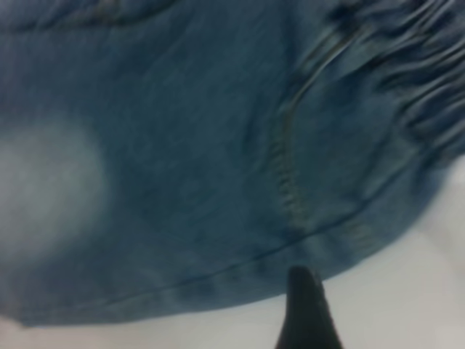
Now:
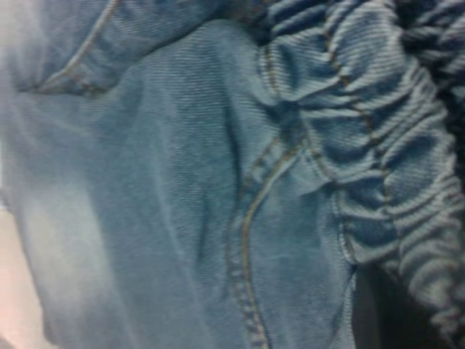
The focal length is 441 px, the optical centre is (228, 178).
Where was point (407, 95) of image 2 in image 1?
out of view
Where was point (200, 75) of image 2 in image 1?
out of view
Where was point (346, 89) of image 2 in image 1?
out of view
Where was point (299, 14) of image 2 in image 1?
out of view
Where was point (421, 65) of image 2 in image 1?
out of view
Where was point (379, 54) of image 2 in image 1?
out of view
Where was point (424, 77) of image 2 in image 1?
out of view
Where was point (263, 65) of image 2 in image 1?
out of view
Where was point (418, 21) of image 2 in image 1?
out of view
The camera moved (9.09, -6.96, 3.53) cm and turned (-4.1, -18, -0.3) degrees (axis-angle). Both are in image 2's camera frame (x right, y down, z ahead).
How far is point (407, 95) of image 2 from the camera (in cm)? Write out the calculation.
In image 1: out of view, so can't triangulate
Estimated depth ≈ 11.8 cm
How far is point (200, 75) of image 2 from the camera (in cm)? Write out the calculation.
In image 1: out of view, so can't triangulate
Estimated depth ≈ 17.3 cm
